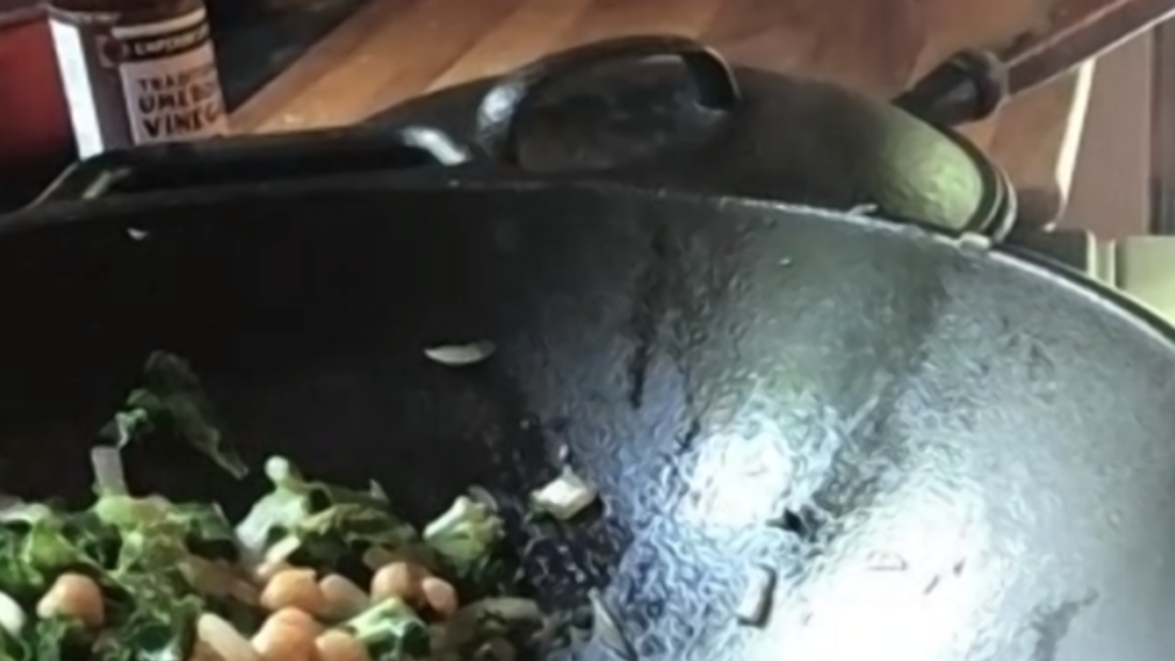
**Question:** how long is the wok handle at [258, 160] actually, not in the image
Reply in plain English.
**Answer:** The object referred to as the wok handle at [258, 160] is roughly 4.9 inches long.

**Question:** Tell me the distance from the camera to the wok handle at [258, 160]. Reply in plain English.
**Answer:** As far as I can tell, the wok handle at [258, 160] is 40.9 inches from the camera.

